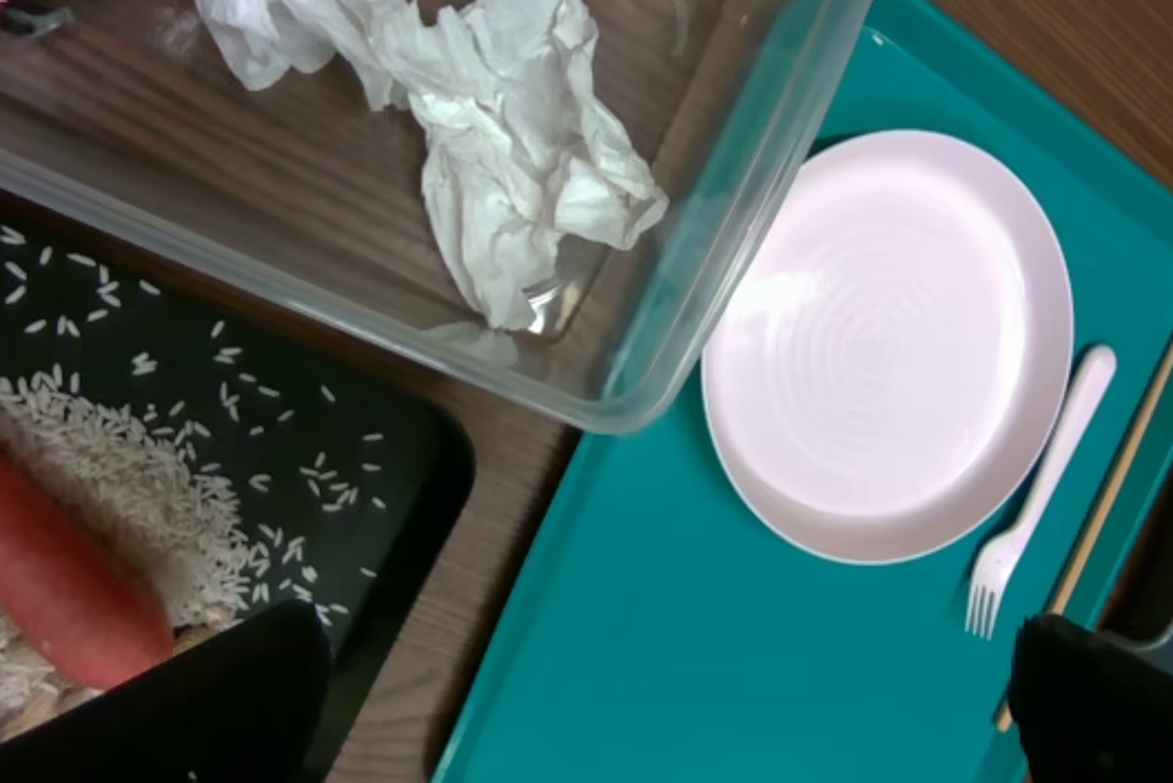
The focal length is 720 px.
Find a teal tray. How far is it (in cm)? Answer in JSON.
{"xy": [706, 657], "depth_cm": 32.8}
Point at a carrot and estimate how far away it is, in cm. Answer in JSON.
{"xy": [80, 604], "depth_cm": 22.5}
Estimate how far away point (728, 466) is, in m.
0.300
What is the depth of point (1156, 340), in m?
0.385
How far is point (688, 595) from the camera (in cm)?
32.0
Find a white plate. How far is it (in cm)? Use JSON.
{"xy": [888, 351], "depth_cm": 32.7}
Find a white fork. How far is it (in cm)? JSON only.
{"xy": [1003, 551], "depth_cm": 36.3}
